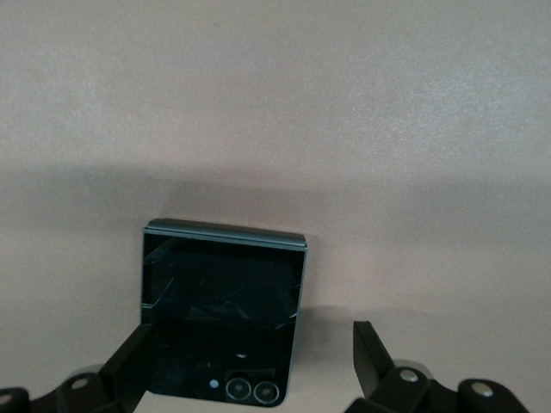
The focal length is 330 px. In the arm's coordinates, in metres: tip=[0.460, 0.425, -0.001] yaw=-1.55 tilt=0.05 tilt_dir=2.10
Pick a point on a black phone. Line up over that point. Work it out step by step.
Black phone: pixel (222, 310)
Where the gripper would land: (255, 329)
Error right in the image ≈ -0.014 m
Error up in the image ≈ 0.014 m
Image right, in the arm's axes = (cos(yaw), sin(yaw)) = (cos(-1.55), sin(-1.55)) = (0.021, -1.000)
Image up, in the arm's axes = (-sin(yaw), cos(yaw)) = (1.000, 0.021)
Move = error right × image right + error up × image up = -0.014 × (0.021, -1.000) + 0.014 × (1.000, 0.021) = (0.014, 0.014) m
Goal = tip + move = (0.460, 0.425) + (0.014, 0.014) = (0.474, 0.439) m
Length of the move = √(0.014² + 0.014²) = 0.01980 m
Lined up to begin with (within 0.02 m)? 0.01980 < 0.02, so yes
